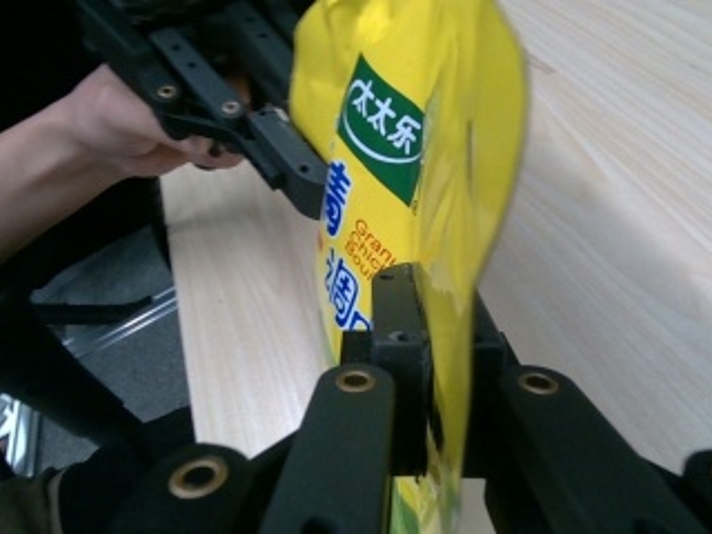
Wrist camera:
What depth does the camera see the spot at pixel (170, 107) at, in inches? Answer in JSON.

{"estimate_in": 7.0}

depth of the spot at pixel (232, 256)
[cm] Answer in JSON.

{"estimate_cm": 32.8}

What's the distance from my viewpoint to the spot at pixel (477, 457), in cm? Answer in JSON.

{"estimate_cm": 7.5}

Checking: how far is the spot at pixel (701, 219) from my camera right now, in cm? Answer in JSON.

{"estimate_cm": 22.1}

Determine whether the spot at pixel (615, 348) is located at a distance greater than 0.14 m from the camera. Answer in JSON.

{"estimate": true}

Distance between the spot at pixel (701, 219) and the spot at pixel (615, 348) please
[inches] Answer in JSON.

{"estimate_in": 3.1}

